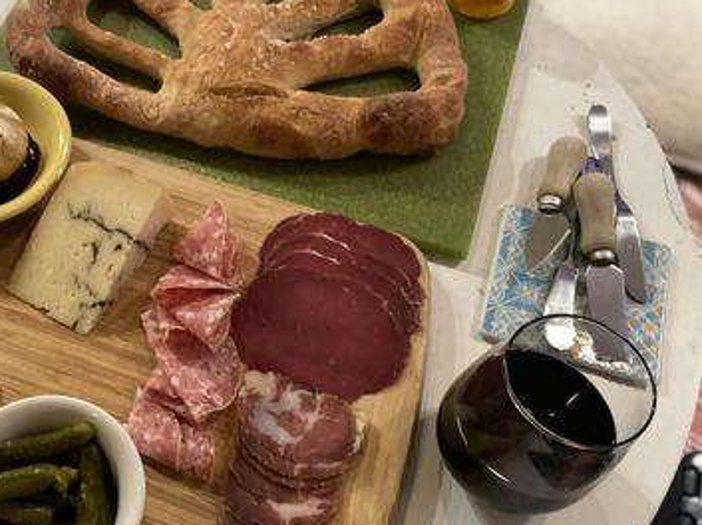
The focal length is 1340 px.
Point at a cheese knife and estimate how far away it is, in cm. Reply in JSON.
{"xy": [621, 205], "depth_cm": 80.3}
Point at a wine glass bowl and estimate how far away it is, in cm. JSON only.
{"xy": [545, 414], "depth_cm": 67.3}
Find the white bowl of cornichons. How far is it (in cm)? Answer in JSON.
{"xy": [42, 498], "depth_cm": 66.4}
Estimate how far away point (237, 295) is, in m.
0.758
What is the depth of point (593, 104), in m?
0.866
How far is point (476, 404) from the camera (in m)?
0.675
